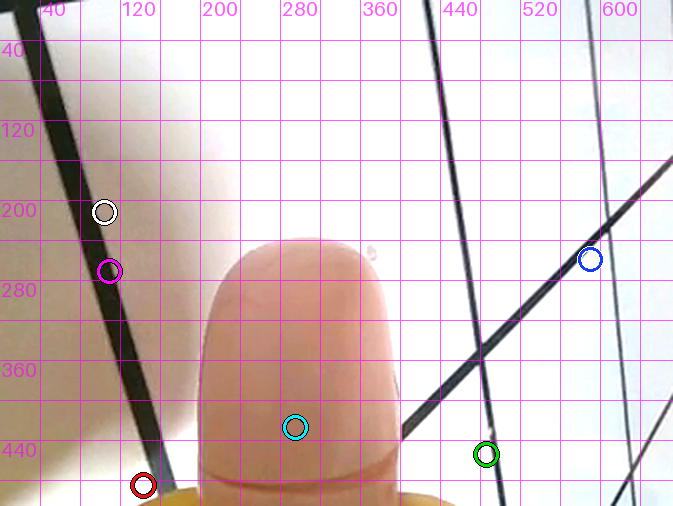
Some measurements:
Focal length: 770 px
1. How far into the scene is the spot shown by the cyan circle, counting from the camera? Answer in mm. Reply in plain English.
The camera sees the spot shown by the cyan circle at a depth of 74 millimetres.
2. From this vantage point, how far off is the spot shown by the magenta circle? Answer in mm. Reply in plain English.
From the viewpoint of this photo, the spot shown by the magenta circle is 107 millimetres away.
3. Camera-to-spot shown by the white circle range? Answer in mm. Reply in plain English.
The spot shown by the white circle lies at roughly 106 millimetres from the camera.
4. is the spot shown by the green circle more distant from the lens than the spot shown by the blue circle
No
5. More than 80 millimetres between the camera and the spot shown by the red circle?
Yes
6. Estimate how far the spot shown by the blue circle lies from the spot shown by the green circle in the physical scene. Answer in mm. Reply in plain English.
Taking depth into account, the spot shown by the green circle and the spot shown by the blue circle are 87 millimetres apart.
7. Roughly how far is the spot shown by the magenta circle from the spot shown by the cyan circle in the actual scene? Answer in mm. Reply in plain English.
Straight-line distance, the spot shown by the magenta circle to the spot shown by the cyan circle: 46 millimetres.
